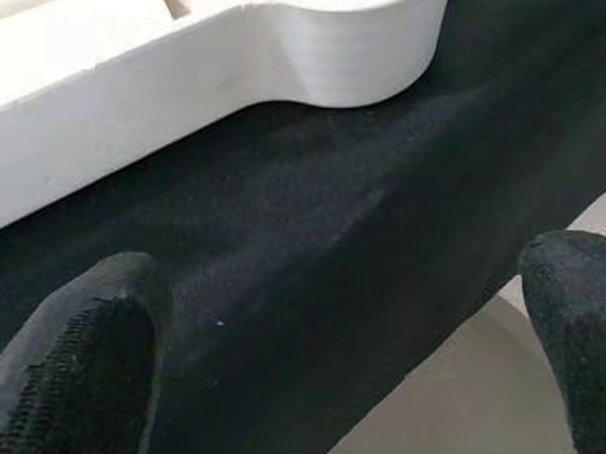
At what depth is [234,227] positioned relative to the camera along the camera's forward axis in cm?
19.4

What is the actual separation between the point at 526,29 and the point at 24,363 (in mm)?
215

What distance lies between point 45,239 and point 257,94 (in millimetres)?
78

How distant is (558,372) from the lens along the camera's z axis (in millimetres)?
89

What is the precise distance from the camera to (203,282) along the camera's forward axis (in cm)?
18.5

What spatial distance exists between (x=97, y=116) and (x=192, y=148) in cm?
3.9

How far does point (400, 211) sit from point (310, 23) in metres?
0.063

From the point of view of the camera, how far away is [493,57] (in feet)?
0.743

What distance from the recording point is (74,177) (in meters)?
0.190

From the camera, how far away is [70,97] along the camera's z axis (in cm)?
16.4

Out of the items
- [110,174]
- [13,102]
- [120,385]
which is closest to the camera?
[120,385]

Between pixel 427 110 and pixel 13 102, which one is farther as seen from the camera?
pixel 427 110

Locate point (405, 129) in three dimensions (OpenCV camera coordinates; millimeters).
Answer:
(33, -31, 210)

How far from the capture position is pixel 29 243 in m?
0.194

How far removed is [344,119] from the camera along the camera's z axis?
213 millimetres

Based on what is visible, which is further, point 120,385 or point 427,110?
point 427,110

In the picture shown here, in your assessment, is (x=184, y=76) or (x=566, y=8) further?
(x=566, y=8)

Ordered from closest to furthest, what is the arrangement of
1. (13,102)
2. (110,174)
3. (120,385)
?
(120,385)
(13,102)
(110,174)

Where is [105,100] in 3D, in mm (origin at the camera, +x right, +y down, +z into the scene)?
(-52, -33, 173)

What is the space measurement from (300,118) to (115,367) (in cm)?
14.7

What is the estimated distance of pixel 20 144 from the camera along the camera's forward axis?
0.546ft

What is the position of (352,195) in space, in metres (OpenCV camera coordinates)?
(0.015, -0.009, 0.198)
